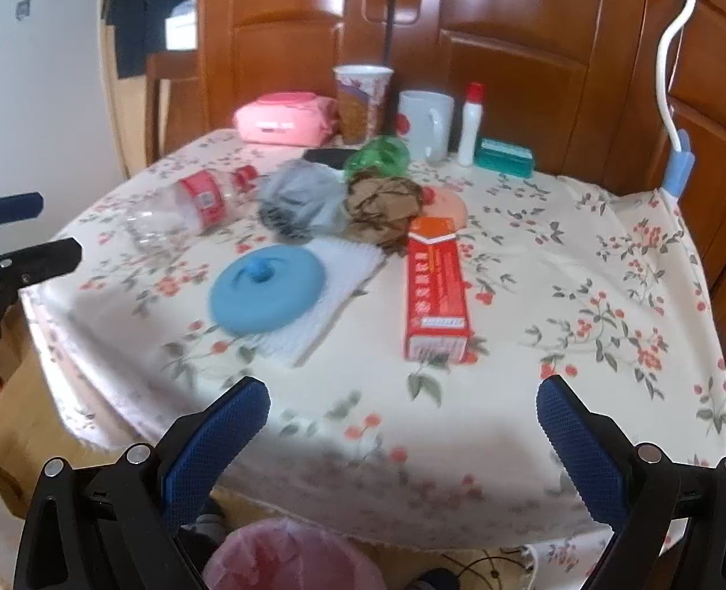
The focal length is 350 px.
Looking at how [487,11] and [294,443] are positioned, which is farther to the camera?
[487,11]

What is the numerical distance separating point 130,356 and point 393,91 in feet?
1.698

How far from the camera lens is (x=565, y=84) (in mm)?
402

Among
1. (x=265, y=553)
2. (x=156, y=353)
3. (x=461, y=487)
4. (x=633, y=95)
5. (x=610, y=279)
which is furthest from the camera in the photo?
(x=265, y=553)

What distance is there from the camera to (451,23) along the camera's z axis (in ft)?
1.314

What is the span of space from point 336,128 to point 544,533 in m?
0.620

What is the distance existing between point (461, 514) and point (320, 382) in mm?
137

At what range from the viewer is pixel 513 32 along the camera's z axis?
379 mm

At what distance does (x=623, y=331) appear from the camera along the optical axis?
249 millimetres

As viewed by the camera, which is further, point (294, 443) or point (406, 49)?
point (406, 49)

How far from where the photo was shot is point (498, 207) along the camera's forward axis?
39.7 cm

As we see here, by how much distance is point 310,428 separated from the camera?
199mm

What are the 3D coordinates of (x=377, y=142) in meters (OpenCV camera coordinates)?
(0.014, -0.172, 0.373)

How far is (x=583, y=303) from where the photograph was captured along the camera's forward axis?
27.5cm

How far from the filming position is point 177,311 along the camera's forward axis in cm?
26.3

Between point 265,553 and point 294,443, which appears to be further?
point 265,553

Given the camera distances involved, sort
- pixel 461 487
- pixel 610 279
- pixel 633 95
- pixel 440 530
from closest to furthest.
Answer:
pixel 461 487 < pixel 440 530 < pixel 610 279 < pixel 633 95

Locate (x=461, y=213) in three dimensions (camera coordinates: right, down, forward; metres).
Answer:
(0.105, -0.088, 0.363)

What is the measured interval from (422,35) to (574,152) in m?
0.309

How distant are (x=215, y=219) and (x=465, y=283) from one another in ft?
0.822

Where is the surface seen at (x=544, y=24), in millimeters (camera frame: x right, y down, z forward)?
(256, -398, 351)

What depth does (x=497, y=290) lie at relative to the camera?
11.35 inches

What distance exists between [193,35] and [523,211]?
1.077m
